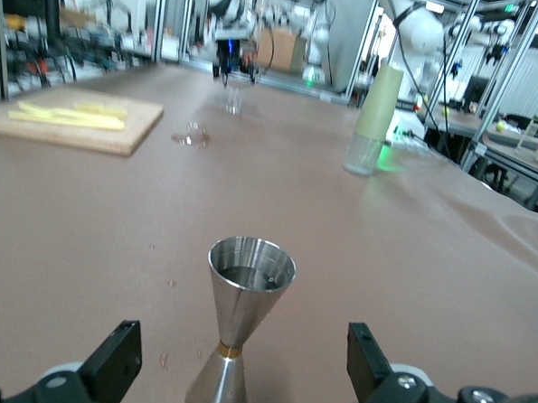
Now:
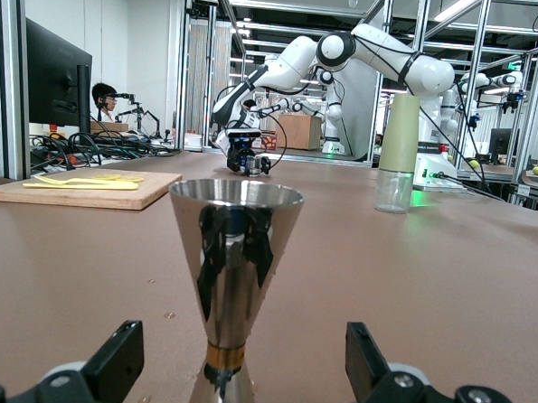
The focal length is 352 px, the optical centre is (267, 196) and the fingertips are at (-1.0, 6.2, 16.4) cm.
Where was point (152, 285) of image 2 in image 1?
[152, 252]
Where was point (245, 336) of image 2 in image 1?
[247, 337]
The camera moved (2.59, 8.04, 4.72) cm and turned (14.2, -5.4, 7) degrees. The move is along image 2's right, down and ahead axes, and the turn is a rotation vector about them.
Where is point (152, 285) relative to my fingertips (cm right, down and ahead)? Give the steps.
In image 1: (152, 252)
Lens distortion: small
Without the rotation = (152, 252) rotated by (-14.2, 5.4, -7) degrees = (194, 357)
Disparity in y = 357 - 285 = 72 px
Pixels from centre = 357 - 196 = 161 px
Depth = (focal length * move down - pixels from centre * move ahead) / disparity = (352 * 8.04 - 161 * 4.72) / 72 = (2830.08 - 759.92) / 72 = 2070.16 / 72 = 28.8 cm
Right of the camera = (x - centre x) * depth / focal length = (152 - 267) * 28.8 / 352 = -9.4 cm
Down from the camera = (y - centre y) * depth / focal length = (285 - 196) * 28.8 / 352 = 7.3 cm
Offset = (right, down, depth) - fingertips = (-9.4, 7.3, 28.8) - (-1.0, 6.2, 16.4) = (-8.4, 1.1, 12.4) cm
Would closing now pinch that exact spot? no
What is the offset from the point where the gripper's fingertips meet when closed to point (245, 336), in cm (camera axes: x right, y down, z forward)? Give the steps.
In image 1: (247, 337)
Lens distortion: small
Without the rotation = (247, 337) rotated by (-14.2, 5.4, -7) degrees = (306, 452)
Disparity in y = 452 - 336 = 116 px
Pixels from centre = 452 - 196 = 256 px
Depth = (focal length * move down - pixels from centre * move ahead) / disparity = (352 * 8.04 - 256 * 4.72) / 116 = (2830.08 - 1208.32) / 116 = 1621.76 / 116 = 14.0 cm
Right of the camera = (x - centre x) * depth / focal length = (245 - 267) * 14.0 / 352 = -0.9 cm
Down from the camera = (y - centre y) * depth / focal length = (336 - 196) * 14.0 / 352 = 5.6 cm
Offset = (right, down, depth) - fingertips = (-0.9, 5.6, 14.0) - (-1.0, 6.2, 16.4) = (0.1, -0.6, -2.4) cm
Would closing now pinch that exact spot? yes
